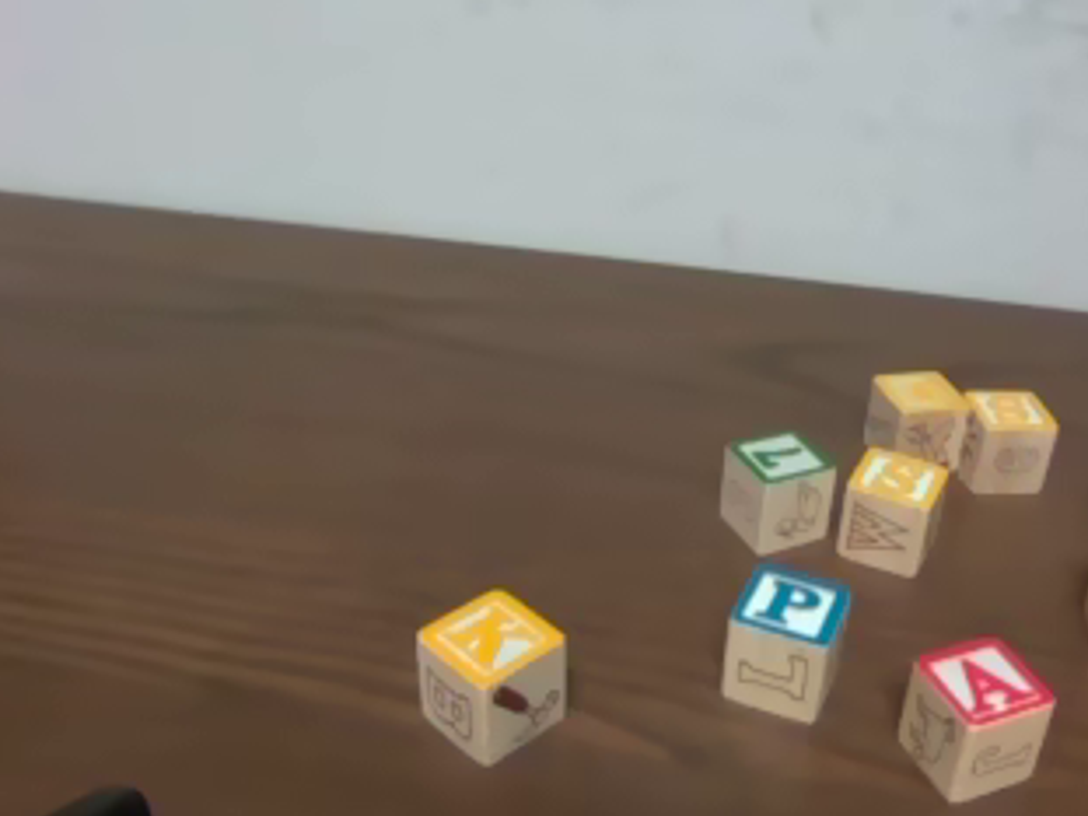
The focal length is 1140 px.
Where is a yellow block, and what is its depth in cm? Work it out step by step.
Pixel: (491, 639)
Edge pixels: (449, 663), (532, 610)
Size in the image = √((532 − 449)² + (663 − 610)²) = 98 px
Real size ≈ 2.8 cm
Distance = focal length × real size / size in the image = 1140 × 2.8 / 98 = 32.6 cm
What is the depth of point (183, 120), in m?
0.614
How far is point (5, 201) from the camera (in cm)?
63.4
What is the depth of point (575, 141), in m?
0.596
